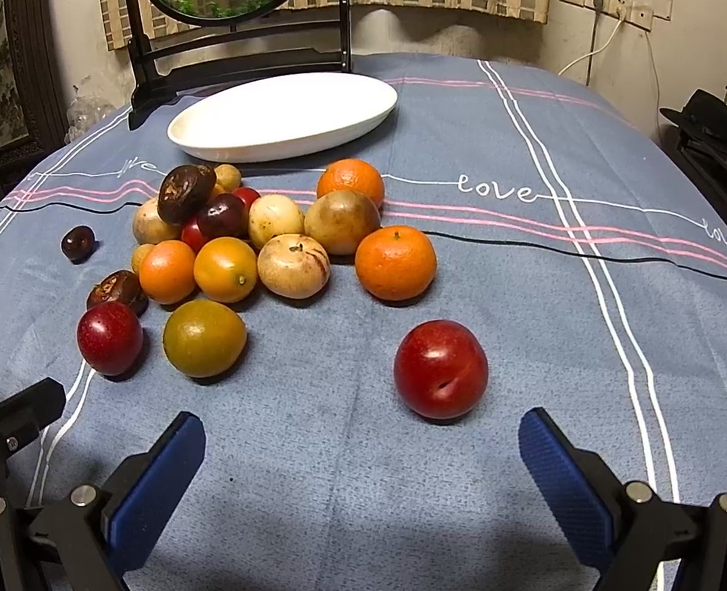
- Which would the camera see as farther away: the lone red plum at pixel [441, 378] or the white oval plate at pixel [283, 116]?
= white oval plate
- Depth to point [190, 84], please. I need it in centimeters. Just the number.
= 50.2
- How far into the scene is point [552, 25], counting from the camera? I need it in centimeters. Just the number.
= 82.0
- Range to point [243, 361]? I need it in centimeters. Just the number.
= 18.4
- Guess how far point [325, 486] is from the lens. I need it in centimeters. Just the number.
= 13.8
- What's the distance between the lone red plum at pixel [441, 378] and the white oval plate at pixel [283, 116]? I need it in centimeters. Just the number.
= 38.6
